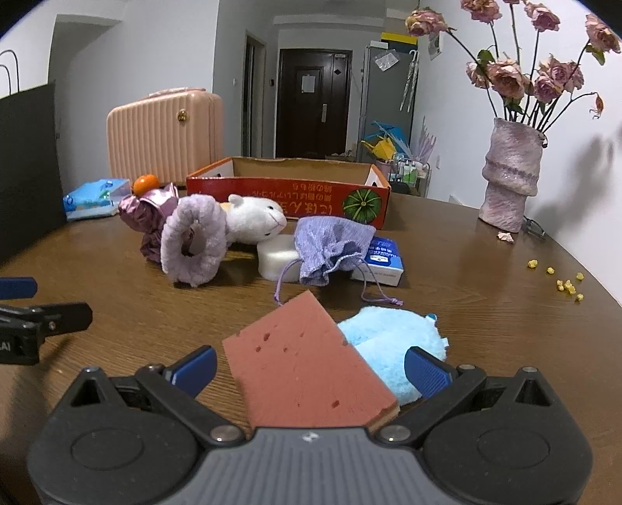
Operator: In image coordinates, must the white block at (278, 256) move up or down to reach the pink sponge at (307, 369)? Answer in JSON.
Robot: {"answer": "down"}
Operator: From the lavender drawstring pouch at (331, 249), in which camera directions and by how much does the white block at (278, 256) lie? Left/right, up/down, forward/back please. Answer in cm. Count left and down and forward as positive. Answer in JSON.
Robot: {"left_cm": 5.0, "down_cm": 0.5, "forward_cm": 2.8}
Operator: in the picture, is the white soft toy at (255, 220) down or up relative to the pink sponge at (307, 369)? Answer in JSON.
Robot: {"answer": "up"}
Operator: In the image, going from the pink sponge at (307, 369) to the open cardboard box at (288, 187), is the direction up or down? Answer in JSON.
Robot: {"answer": "up"}
